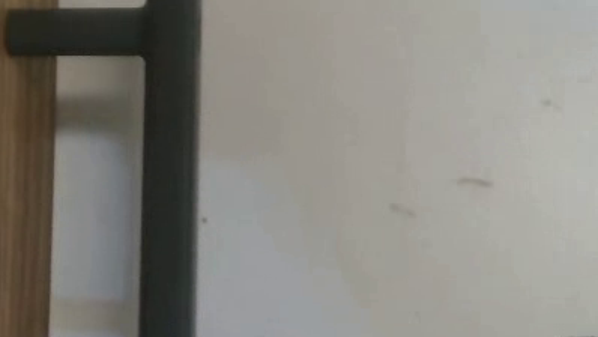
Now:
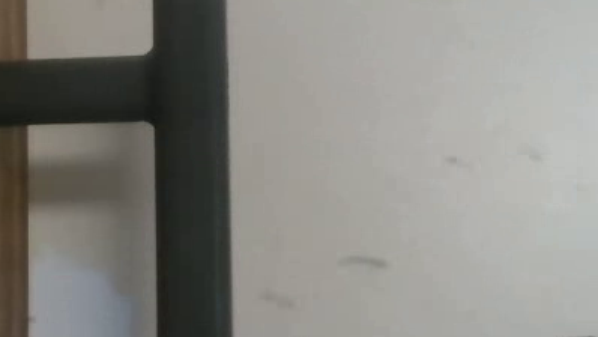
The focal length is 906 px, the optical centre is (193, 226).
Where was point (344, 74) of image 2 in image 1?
[455, 33]
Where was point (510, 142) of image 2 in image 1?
[588, 90]
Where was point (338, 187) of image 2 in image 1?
[447, 123]
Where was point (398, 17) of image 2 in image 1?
out of view
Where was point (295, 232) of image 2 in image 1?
[410, 158]
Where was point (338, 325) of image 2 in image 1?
[443, 232]
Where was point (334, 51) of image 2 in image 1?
[447, 15]
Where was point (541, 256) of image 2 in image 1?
out of view
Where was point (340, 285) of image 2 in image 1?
[445, 200]
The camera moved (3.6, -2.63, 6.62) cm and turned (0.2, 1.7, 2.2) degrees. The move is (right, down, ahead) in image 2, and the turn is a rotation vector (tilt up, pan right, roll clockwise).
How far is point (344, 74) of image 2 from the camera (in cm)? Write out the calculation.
In image 1: (455, 33)
Lens distortion: small
Corrected for the turn = (455, 33) rotated by (-0.2, -1.7, -2.2) degrees = (418, 29)
Shift in x = 418 - 344 = 74 px
Pixels from centre = 418 - 193 = 225 px
Depth = (focal length * move right - pixels from centre * move ahead) / shift = (906 * 3.6 - 225 * 6.62) / 74 = (3261.6 - 1489.5) / 74 = 1772.1 / 74 = 23.9 cm
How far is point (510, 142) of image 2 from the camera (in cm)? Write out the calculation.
In image 1: (588, 90)
Lens distortion: small
Corrected for the turn = (588, 90) rotated by (-0.2, -1.7, -2.2) degrees = (551, 81)
Shift in y = 81 - 142 = -61 px
Pixels from centre = 81 - 226 = -145 px
Depth = (focal length * move down - pixels from centre * move ahead) / shift = (906 * (-2.63) - (-145) * 6.62) / (-61) = (-2382.78 - (-959.9)) / (-61) = -1422.88 / (-61) = 23.3 cm
